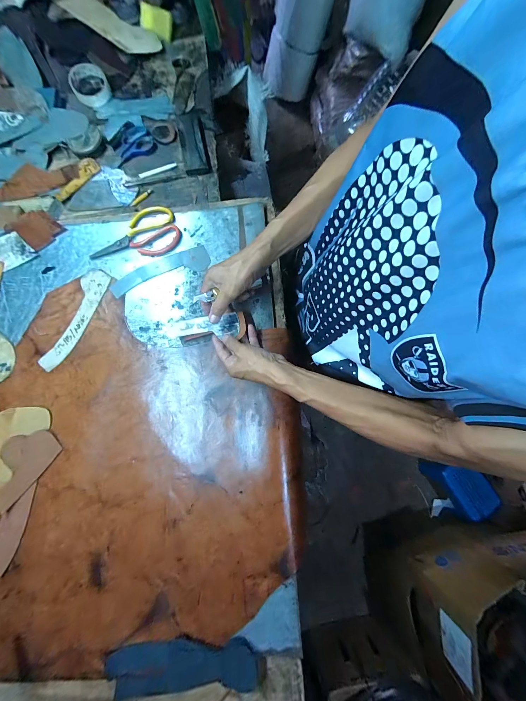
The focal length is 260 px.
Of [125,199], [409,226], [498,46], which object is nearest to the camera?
[498,46]

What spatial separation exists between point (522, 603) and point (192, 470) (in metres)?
1.30

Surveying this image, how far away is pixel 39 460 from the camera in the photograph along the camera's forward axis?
1.457 ft

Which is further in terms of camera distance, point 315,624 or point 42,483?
point 315,624

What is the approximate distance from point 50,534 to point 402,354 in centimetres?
59.4

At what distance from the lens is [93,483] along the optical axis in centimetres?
44.3

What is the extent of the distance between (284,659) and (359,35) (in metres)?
2.13

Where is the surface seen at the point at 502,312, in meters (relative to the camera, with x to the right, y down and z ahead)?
(0.155, -0.024, 0.169)

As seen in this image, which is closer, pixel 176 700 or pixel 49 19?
pixel 176 700

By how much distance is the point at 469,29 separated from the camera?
158 mm

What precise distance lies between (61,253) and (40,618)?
0.63 meters

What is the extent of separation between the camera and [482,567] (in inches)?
34.96

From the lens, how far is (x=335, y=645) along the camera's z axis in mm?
1036

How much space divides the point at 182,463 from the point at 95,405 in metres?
0.18

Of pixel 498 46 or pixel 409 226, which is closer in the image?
pixel 498 46

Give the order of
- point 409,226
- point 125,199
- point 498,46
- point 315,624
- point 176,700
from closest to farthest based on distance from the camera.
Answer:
point 498,46
point 409,226
point 176,700
point 125,199
point 315,624

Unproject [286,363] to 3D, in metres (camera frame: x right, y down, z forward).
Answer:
(0.035, 0.020, 0.402)

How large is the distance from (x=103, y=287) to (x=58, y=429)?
0.27m

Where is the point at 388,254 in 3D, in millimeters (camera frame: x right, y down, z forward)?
(117, -90, 247)

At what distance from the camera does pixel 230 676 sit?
15.07 inches

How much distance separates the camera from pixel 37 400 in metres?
0.47

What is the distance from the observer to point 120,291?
510 mm

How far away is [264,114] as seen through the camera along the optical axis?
0.87 m
